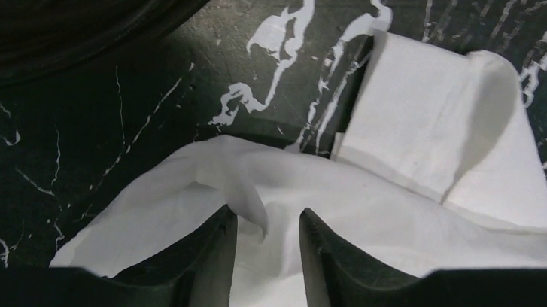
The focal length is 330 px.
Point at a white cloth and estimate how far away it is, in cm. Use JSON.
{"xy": [438, 135], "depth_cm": 18.8}
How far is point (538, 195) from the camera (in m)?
0.230
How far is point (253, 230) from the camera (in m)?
0.150
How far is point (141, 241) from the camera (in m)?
0.151
